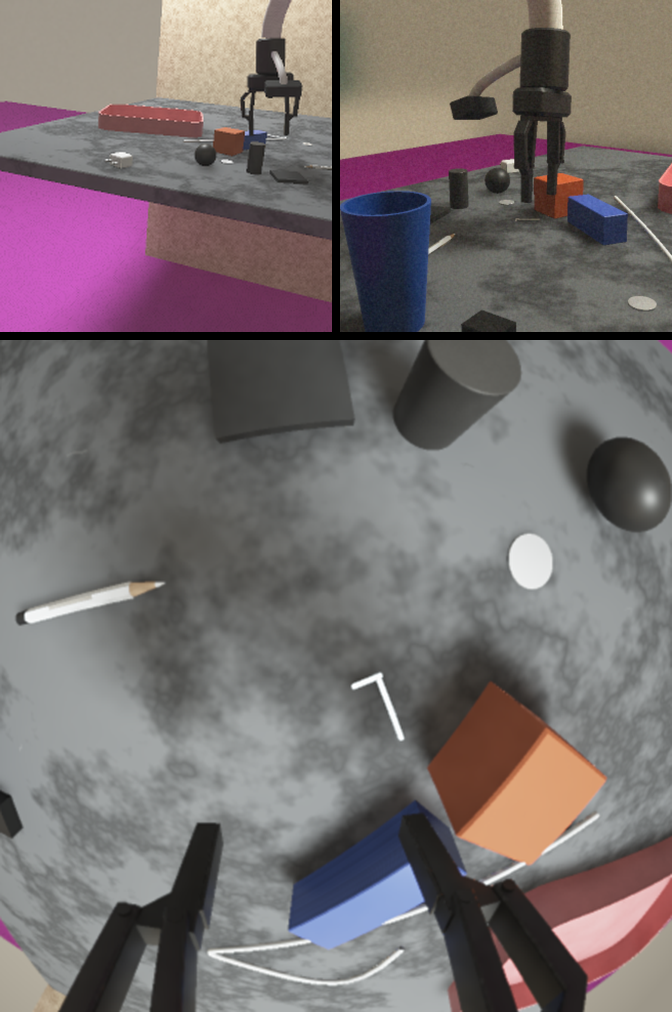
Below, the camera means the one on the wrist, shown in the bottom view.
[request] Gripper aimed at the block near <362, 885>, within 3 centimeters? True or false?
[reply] false
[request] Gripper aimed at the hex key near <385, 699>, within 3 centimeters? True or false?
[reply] false
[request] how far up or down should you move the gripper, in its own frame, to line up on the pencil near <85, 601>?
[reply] up 8.1 centimeters
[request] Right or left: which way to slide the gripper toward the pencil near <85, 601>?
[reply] left
